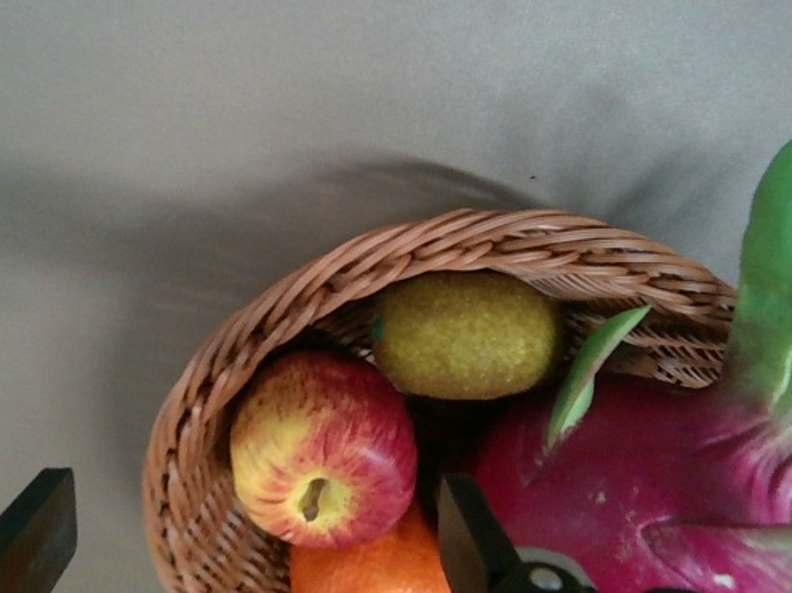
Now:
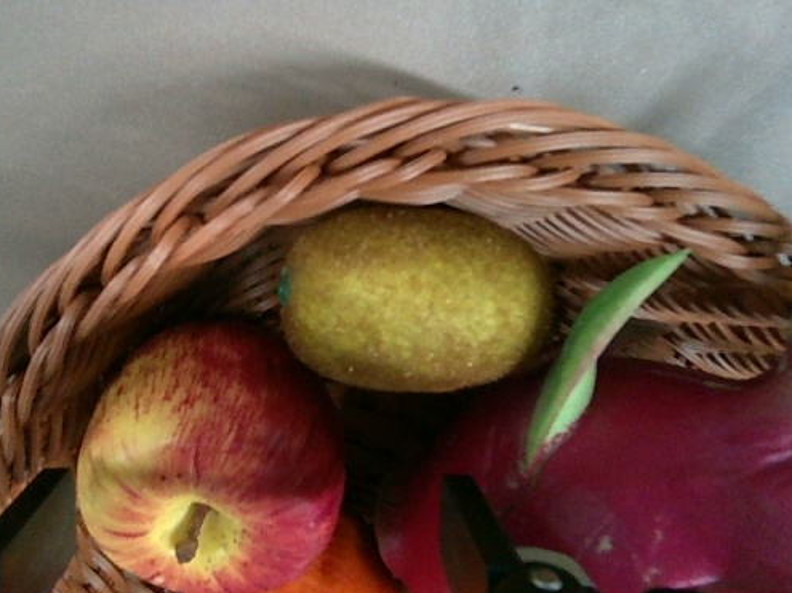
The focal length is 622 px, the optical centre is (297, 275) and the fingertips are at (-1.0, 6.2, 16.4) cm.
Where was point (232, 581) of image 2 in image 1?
[342, 534]
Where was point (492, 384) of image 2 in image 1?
[522, 393]
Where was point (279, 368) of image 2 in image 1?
[372, 384]
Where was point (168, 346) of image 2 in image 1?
[292, 369]
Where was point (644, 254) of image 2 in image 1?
[627, 300]
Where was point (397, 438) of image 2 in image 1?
[447, 435]
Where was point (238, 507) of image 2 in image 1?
[351, 480]
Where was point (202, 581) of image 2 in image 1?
[320, 535]
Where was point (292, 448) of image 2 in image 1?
[387, 439]
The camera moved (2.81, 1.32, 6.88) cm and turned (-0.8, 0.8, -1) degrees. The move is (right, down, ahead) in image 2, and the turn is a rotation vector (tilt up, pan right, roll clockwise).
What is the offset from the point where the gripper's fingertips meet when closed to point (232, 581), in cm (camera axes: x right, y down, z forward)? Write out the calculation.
Match in image 1: (342, 534)
Lens distortion: small
Without the rotation = (342, 534) rotated by (0.8, -0.8, 1) degrees = (329, 524)
Shift in x = 329 - 232 = 97 px
Pixels from centre = 329 - 297 = 32 px
Depth = (focal length * move right - pixels from centre * move ahead) / shift = (622 * 2.81 - 32 * 6.88) / 97 = (1747.82 - 220.16) / 97 = 1527.66 / 97 = 15.7 cm
Right of the camera = (x - centre x) * depth / focal length = (232 - 297) * 15.7 / 622 = -1.6 cm
Down from the camera = (y - centre y) * depth / focal length = (581 - 275) * 15.7 / 622 = 7.7 cm
Offset = (right, down, depth) - fingertips = (-1.6, 7.7, 15.7) - (-1.0, 6.2, 16.4) = (-0.6, 1.5, -0.7) cm
Between the fingers? maybe
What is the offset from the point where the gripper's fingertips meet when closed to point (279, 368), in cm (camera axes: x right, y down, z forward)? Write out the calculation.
Match in image 1: (372, 384)
Lens distortion: small
Without the rotation = (372, 384) rotated by (0.8, -0.8, 1) degrees = (361, 376)
Shift in x = 361 - 279 = 82 px
Pixels from centre = 361 - 297 = 64 px
Depth = (focal length * move right - pixels from centre * move ahead) / shift = (622 * 2.81 - 64 * 6.88) / 82 = (1747.82 - 440.32) / 82 = 1307.5 / 82 = 15.9 cm
Right of the camera = (x - centre x) * depth / focal length = (279 - 297) * 15.9 / 622 = -0.5 cm
Down from the camera = (y - centre y) * depth / focal length = (368 - 275) * 15.9 / 622 = 2.4 cm
Offset = (right, down, depth) - fingertips = (-0.5, 2.4, 15.9) - (-1.0, 6.2, 16.4) = (0.5, -3.8, -0.5) cm
Between the fingers? no
